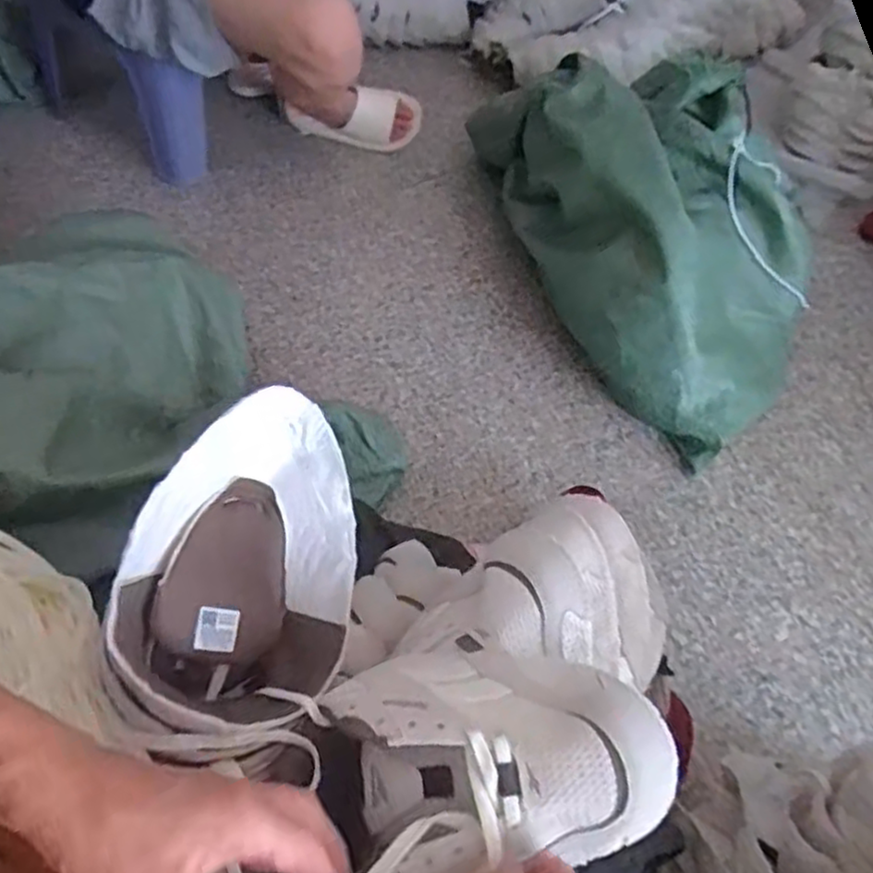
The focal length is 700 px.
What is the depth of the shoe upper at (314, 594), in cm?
46.9
